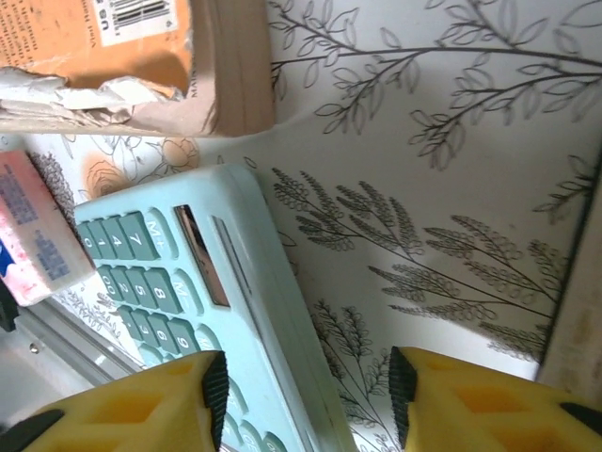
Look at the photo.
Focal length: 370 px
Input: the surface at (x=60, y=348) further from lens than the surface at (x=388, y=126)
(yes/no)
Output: Yes
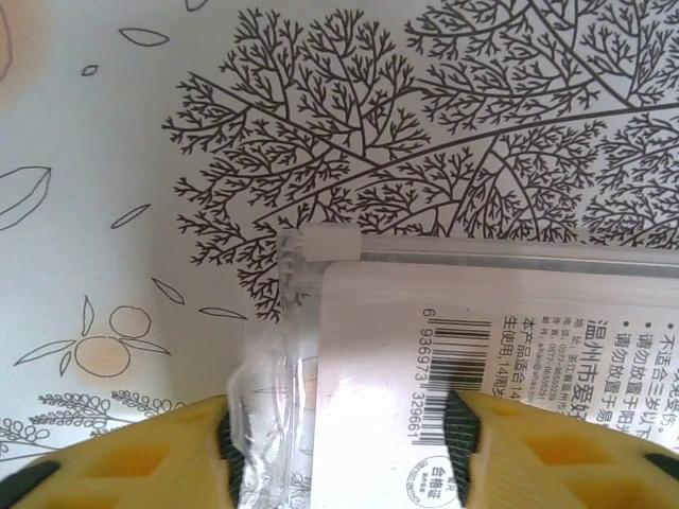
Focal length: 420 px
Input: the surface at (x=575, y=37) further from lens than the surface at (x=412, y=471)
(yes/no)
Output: No
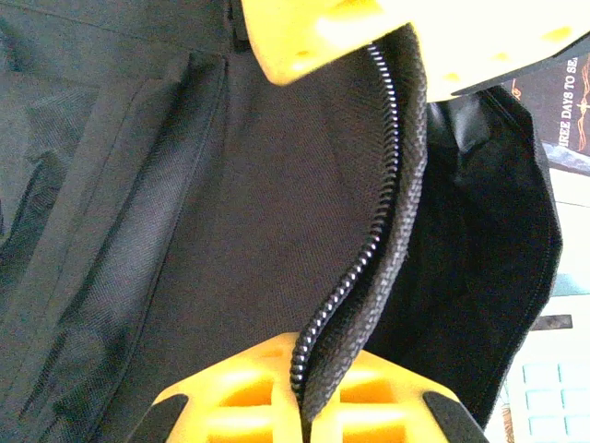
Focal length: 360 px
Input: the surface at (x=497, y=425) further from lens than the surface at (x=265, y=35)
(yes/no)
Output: Yes
